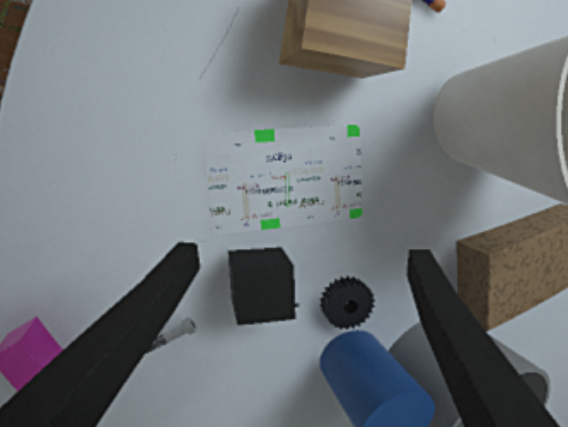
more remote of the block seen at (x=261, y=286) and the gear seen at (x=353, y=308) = The gear
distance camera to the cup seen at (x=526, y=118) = 0.13 metres
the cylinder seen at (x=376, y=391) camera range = 0.18 metres
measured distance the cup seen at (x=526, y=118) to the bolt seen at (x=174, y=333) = 0.21 metres
